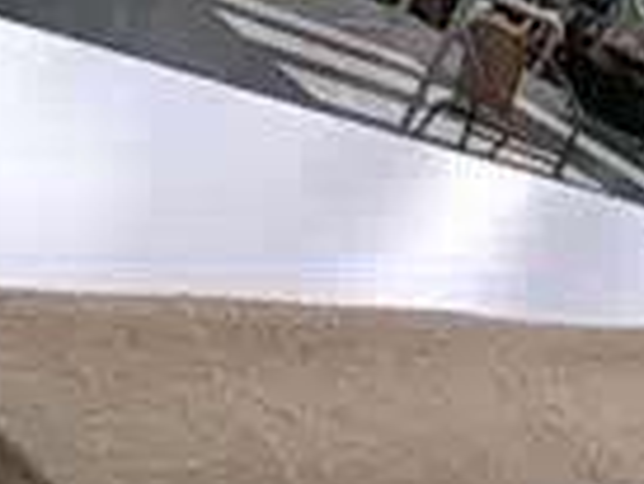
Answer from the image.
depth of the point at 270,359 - 40.9 cm
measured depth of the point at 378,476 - 38.5 cm
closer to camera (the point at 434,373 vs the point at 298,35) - the point at 434,373
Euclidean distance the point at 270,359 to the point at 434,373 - 9.6 cm
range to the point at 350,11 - 689.5 cm
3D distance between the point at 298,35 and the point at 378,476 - 614.0 cm
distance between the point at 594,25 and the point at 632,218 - 645.8 cm
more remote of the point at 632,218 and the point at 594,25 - the point at 594,25
